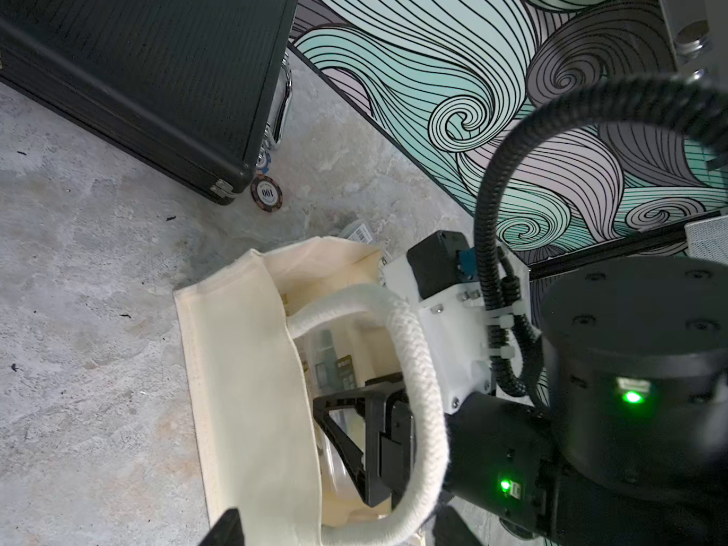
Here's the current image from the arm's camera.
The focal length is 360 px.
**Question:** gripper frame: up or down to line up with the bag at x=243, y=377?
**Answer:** down

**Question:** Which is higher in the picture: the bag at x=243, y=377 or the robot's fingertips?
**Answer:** the bag at x=243, y=377

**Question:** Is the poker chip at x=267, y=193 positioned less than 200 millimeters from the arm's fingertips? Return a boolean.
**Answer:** false

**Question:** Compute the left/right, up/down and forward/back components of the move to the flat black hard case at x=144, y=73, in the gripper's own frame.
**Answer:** 158 millimeters left, 122 millimeters up, 280 millimeters forward

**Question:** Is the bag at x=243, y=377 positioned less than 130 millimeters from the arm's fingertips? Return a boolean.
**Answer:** false

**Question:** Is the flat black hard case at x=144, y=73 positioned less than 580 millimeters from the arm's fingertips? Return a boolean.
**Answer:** true

